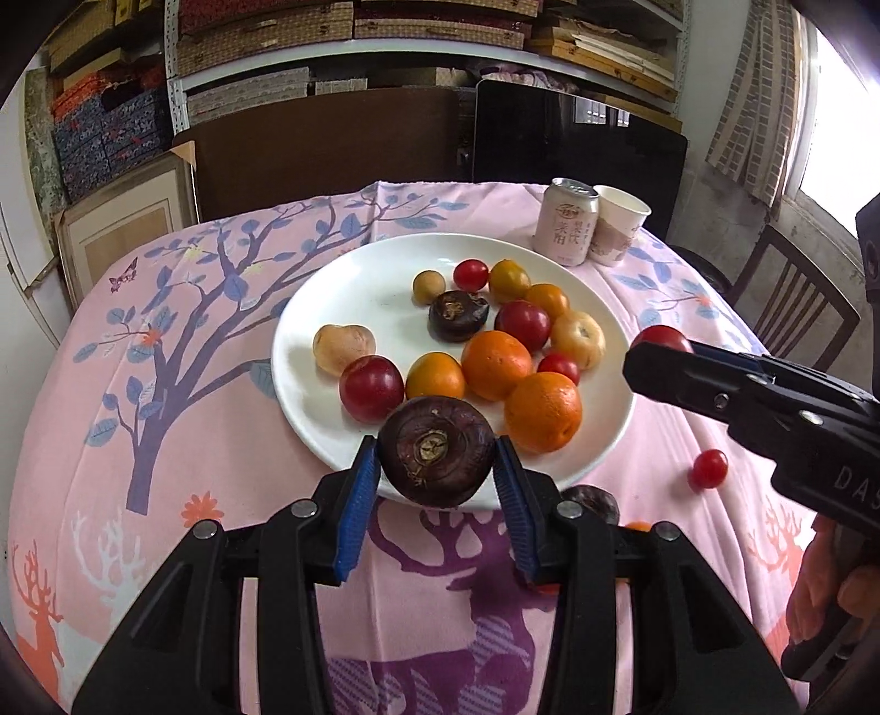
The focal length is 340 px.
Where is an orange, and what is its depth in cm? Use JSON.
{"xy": [542, 411], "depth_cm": 16.7}
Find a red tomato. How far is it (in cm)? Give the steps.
Position in the image: (472, 274)
Opposite edges: (453, 275), (488, 275)
Apparent size = 488 - 453 = 35 px
True size ≈ 3.0 cm
Distance = focal length · true size / apparent size = 340 · 3.0 / 35 = 29.1 cm
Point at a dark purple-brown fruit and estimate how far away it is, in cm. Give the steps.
Position in the image: (435, 443)
Opposite edges: (390, 415), (481, 483)
Apparent size = √((481 - 390)² + (483 - 415)²) = 114 px
True size ≈ 4.0 cm
Distance = focal length · true size / apparent size = 340 · 4.0 / 114 = 11.9 cm
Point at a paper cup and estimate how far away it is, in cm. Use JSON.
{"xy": [621, 212], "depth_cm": 30.3}
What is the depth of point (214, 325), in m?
0.260
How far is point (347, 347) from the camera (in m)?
0.202
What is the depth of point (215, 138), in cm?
67.9
